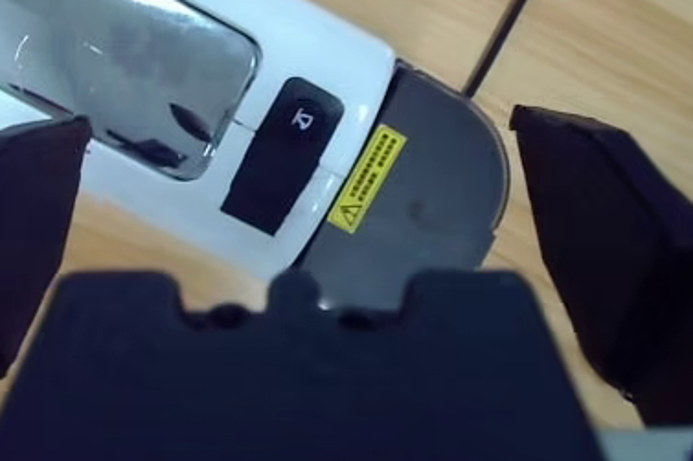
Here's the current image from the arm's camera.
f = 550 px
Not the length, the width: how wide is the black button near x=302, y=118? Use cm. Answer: 2.1
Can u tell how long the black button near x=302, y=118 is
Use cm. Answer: 4.6
